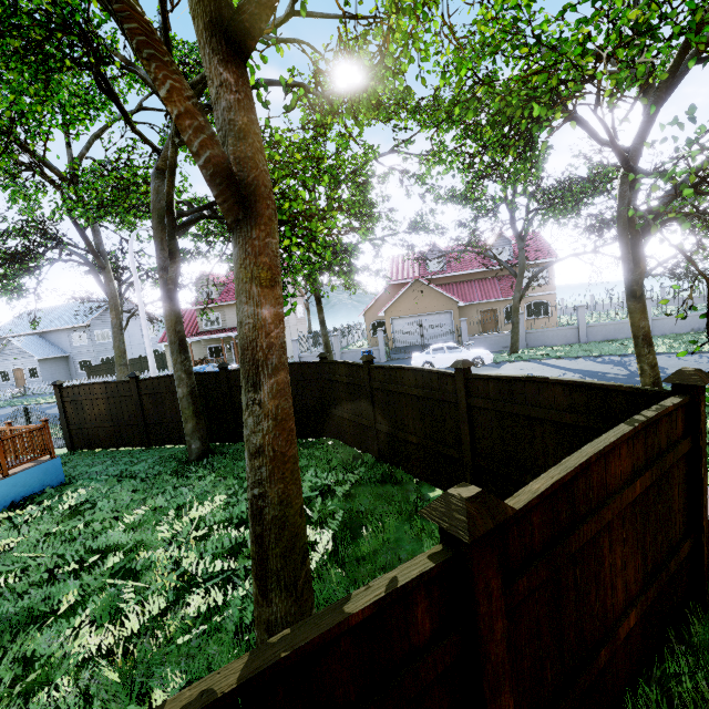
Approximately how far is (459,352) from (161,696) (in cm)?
1862

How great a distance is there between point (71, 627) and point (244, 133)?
6232 millimetres

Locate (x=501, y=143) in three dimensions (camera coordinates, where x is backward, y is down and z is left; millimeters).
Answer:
(-9523, -5669, -3943)

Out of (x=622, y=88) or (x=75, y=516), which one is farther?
(x=75, y=516)

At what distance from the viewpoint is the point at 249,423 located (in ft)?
10.5

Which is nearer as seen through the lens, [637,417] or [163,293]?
[637,417]

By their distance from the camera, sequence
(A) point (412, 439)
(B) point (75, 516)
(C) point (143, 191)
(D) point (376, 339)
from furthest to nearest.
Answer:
(D) point (376, 339)
(C) point (143, 191)
(B) point (75, 516)
(A) point (412, 439)

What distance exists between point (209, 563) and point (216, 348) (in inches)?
1212

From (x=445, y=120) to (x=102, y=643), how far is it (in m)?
8.00

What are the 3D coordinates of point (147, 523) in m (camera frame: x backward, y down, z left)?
(-6.93, 3.30, 4.04)

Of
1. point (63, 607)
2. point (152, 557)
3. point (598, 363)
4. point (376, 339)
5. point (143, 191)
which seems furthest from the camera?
point (376, 339)

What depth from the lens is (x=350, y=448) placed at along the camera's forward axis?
9.54 metres

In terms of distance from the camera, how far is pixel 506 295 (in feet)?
103

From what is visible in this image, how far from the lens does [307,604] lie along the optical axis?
3312 mm

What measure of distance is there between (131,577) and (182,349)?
6.10 m

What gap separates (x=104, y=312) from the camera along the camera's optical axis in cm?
4066

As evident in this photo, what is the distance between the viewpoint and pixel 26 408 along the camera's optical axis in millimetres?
13227

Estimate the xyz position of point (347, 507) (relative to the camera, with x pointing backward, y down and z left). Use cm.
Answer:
(-690, 299, 14)

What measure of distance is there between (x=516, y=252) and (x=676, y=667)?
35.4m

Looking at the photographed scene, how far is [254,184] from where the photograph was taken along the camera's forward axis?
317cm

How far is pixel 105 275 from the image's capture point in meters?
26.8

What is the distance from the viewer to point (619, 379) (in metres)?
13.8

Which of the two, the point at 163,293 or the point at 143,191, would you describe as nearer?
the point at 163,293
